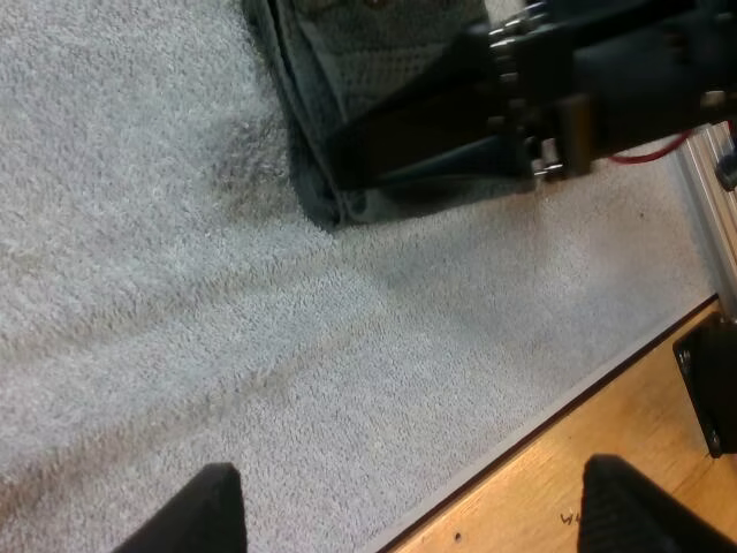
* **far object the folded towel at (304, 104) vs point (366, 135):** the folded towel at (304, 104)
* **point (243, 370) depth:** 30.3 centimeters
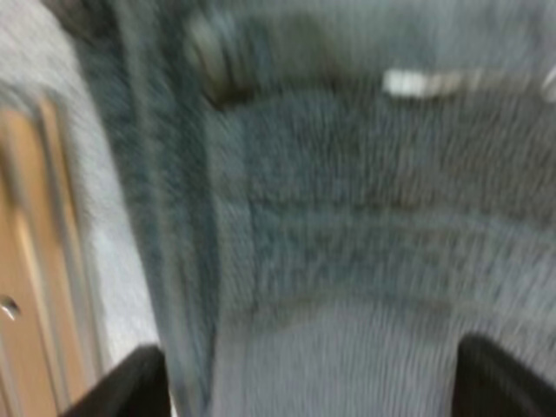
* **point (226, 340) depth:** 14.6 centimeters
